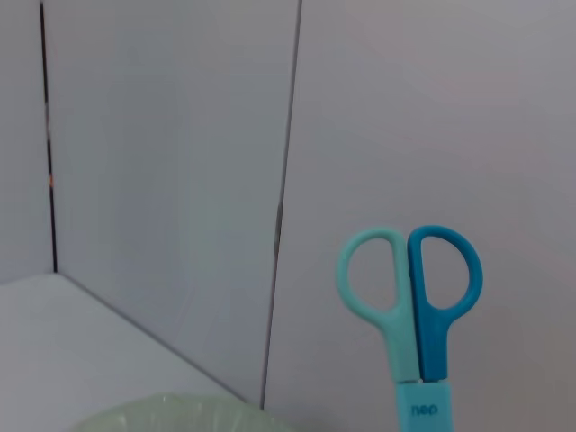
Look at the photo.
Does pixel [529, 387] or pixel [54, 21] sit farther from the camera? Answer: pixel [54, 21]
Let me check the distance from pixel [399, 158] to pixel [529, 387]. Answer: 16.6 centimeters
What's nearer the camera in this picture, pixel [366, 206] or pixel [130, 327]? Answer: pixel [366, 206]
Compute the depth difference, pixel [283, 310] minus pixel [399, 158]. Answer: 10.7 centimeters
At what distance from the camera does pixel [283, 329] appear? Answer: 48.0 centimeters
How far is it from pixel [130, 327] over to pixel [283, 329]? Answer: 24.1 centimeters
